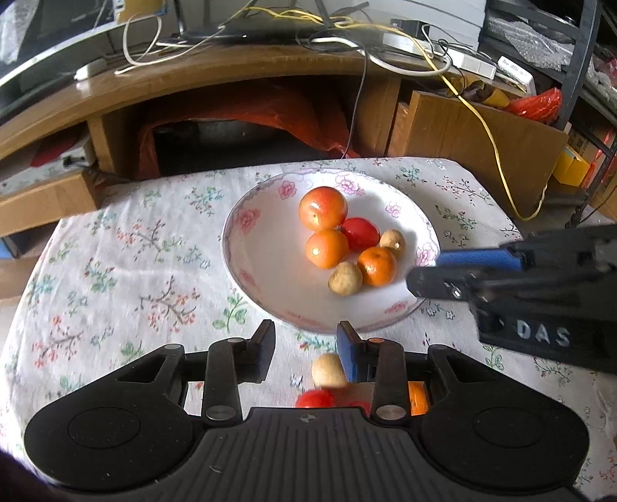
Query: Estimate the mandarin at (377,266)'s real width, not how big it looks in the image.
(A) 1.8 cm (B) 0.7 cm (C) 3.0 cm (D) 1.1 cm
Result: (C) 3.0 cm
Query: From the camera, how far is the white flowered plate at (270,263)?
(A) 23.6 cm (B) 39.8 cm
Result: (A) 23.6 cm
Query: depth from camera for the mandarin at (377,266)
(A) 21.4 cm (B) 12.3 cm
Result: (A) 21.4 cm
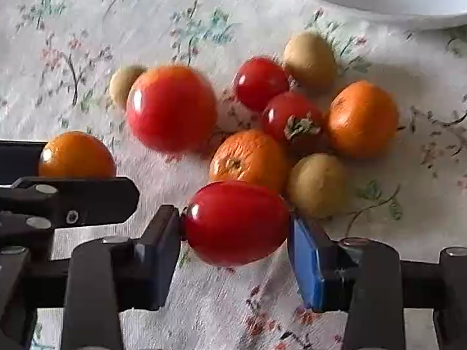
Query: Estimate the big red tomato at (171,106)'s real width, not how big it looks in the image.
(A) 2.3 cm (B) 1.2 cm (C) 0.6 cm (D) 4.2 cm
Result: (D) 4.2 cm
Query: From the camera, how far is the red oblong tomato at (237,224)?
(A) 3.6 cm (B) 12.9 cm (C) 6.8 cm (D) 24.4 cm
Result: (B) 12.9 cm
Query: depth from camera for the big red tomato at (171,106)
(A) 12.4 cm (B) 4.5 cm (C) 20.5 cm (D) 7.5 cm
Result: (C) 20.5 cm
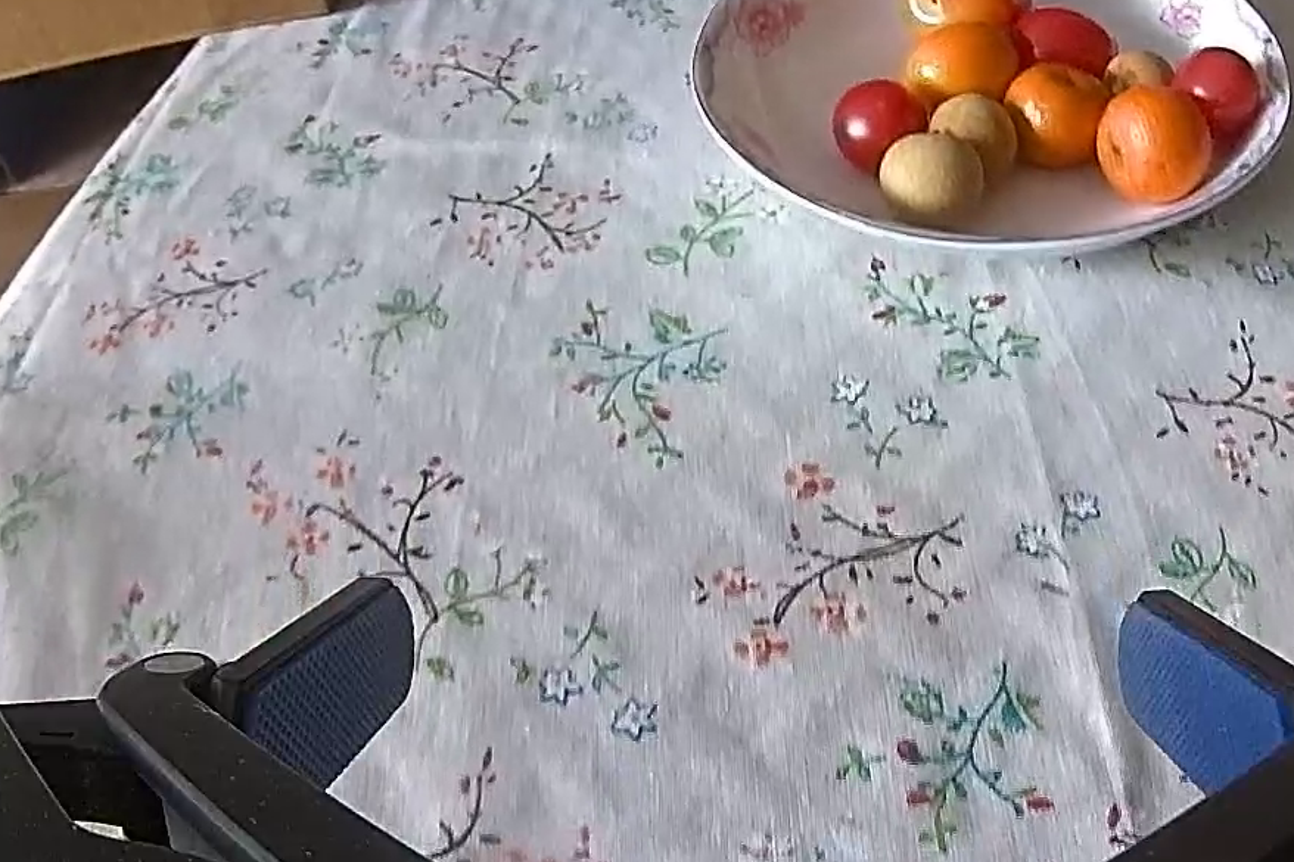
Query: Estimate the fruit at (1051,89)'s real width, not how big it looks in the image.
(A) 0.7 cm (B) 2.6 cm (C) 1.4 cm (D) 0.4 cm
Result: (B) 2.6 cm
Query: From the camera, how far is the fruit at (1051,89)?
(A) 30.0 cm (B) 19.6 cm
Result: (A) 30.0 cm
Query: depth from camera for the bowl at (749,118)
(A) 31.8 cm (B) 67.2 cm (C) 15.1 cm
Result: (A) 31.8 cm
